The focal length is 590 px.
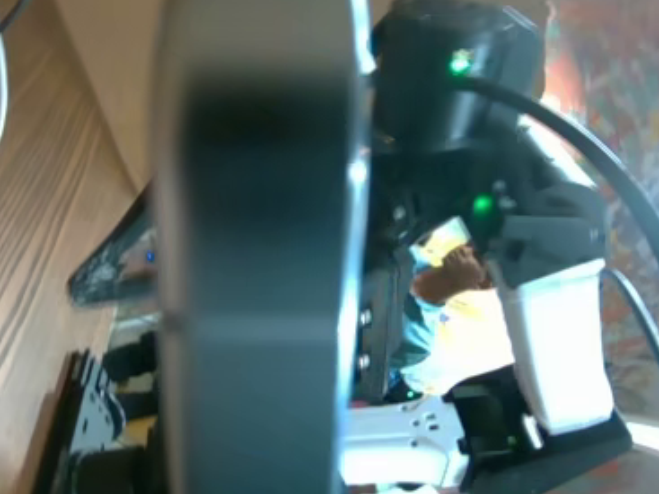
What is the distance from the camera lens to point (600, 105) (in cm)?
234.3

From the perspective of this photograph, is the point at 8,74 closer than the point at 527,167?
No

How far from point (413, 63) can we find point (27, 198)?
1.454ft

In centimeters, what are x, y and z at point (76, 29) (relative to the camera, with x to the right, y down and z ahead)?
(-34.3, -29.4, 76.2)

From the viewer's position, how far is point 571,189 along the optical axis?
308mm

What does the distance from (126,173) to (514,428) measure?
2.178 ft

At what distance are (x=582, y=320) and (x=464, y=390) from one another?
0.15 metres

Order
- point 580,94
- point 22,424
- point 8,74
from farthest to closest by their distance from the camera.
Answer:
point 580,94, point 8,74, point 22,424

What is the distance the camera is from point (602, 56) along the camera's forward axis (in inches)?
88.46

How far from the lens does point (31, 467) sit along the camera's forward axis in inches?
17.95

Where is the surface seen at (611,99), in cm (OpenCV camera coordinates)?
(106.8, -56.1, 233.6)

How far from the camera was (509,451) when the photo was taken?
46.0cm

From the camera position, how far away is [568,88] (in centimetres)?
229.3

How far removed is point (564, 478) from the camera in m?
0.46

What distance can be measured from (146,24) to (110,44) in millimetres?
58

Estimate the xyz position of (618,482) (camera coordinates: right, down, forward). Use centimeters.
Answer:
(171.4, 140.6, 359.8)

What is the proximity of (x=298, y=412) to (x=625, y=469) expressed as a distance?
4144 mm

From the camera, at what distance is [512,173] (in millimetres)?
312

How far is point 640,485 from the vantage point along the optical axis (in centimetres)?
358.8

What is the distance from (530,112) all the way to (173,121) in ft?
0.86

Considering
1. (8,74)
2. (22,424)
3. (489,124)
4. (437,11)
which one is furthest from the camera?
(8,74)

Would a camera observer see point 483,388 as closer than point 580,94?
Yes

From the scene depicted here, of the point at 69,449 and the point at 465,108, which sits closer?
the point at 465,108
